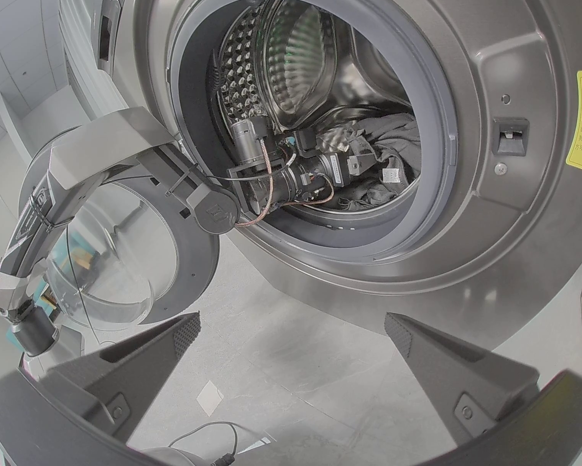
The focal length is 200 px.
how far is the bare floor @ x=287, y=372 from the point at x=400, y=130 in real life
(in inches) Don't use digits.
Twenty-three inches
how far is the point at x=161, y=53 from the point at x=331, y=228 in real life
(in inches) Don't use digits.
Thirteen inches
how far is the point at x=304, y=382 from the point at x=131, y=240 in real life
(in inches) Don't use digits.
Twenty inches
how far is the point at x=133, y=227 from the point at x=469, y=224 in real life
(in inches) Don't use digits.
Eighteen inches
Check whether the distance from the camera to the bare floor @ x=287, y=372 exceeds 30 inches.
No
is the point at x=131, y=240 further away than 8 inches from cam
Yes
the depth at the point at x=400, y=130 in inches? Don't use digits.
Ten inches
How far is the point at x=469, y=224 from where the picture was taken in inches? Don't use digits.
Five inches
